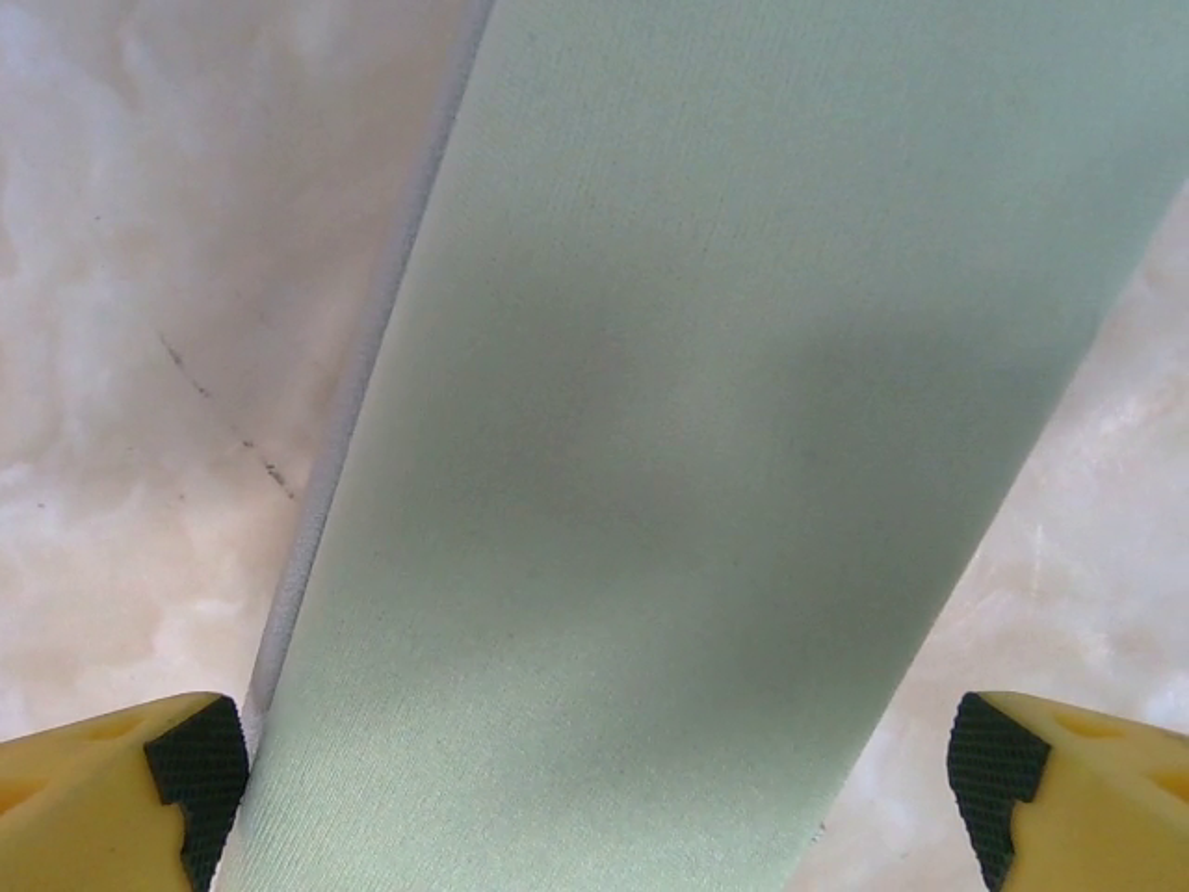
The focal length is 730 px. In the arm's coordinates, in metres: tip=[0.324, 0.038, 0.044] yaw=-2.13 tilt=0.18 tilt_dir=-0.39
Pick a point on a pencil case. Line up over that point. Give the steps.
Pencil case: pixel (688, 465)
Going straight down, the gripper lands at: (602, 644)
Gap right in the image ≈ 0.013 m
Gap up in the image ≈ 0.028 m
Image right, in the arm's axes = (cos(yaw), sin(yaw)) = (cos(-2.13), sin(-2.13)) = (-0.531, -0.848)
Image up, in the arm's axes = (-sin(yaw), cos(yaw)) = (0.848, -0.531)
Move = gap right · image right + gap up · image up = 0.013 · (-0.531, -0.848) + 0.028 · (0.848, -0.531) = (0.017, -0.026) m
Goal = tip + move = (0.324, 0.038) + (0.017, -0.026) = (0.341, 0.012) m
Length of the move = √(0.017² + (-0.026)²) = 0.031 m
Lined up before the move (within 0.02 m)? 0.031 ≥ 0.02, so no
